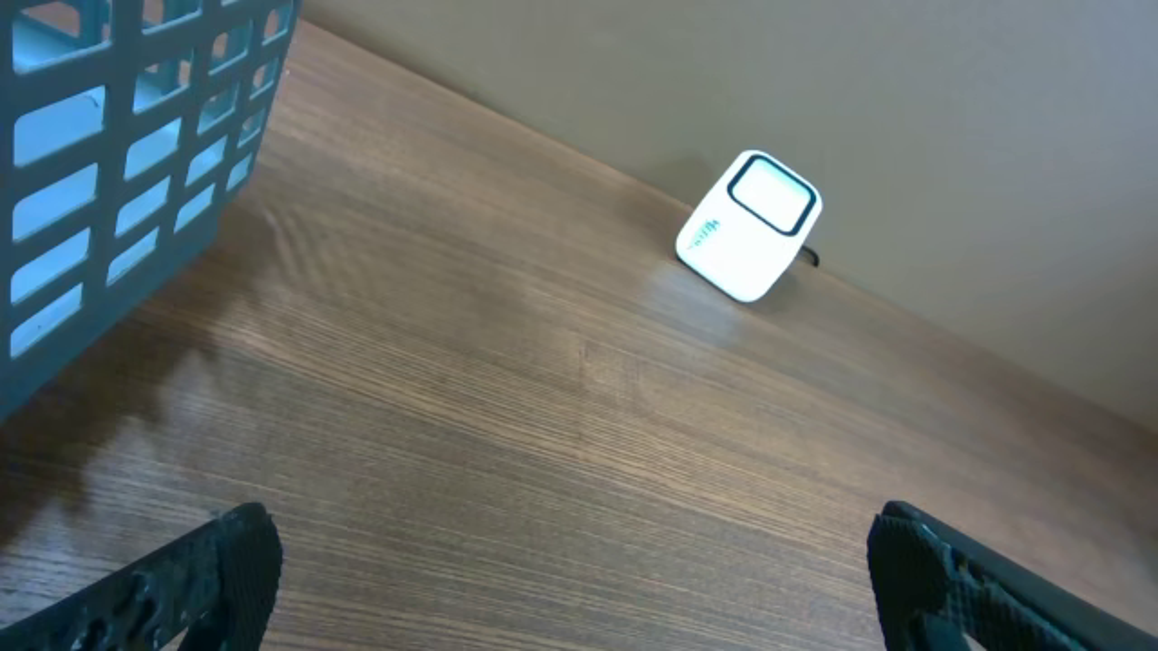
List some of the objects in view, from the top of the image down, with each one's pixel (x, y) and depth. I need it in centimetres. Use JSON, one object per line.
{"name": "blue plastic basket", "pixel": [127, 127], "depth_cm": 15.4}
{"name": "white electronic device", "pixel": [759, 216], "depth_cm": 49.6}

